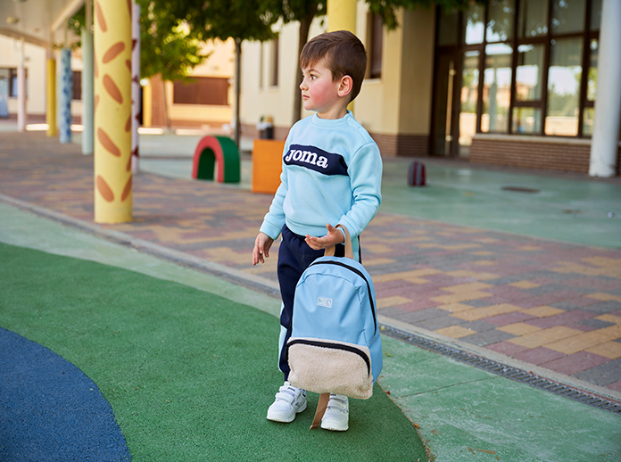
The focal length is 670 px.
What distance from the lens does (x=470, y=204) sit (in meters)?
9.99

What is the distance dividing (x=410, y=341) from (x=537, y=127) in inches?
584

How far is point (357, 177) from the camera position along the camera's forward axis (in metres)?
2.48

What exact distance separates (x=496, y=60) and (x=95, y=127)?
14.0 m

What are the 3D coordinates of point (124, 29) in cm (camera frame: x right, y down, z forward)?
(-198, -214, 716)

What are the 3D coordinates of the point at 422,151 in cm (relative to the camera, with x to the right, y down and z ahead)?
(349, -249, 2092)

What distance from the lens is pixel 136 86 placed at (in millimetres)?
13266

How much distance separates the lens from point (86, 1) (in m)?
15.9

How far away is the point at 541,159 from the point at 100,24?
12771 millimetres

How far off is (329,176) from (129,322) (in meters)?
2.05

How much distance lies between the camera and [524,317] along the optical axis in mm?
4426

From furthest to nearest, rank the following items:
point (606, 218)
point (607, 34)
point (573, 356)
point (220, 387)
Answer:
point (607, 34) > point (606, 218) > point (573, 356) > point (220, 387)

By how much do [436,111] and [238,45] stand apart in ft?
21.0

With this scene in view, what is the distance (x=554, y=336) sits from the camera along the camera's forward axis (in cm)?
407

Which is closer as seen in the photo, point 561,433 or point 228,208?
point 561,433

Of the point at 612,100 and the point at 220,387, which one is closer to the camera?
the point at 220,387

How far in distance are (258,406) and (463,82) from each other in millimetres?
18290

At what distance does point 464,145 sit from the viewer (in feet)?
66.1

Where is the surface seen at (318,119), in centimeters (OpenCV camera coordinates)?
(3, -43, 257)

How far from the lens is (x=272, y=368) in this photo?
11.1ft

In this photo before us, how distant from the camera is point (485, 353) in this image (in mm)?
3754

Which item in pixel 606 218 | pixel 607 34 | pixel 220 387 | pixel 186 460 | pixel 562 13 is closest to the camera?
pixel 186 460

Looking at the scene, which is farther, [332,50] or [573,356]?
[573,356]
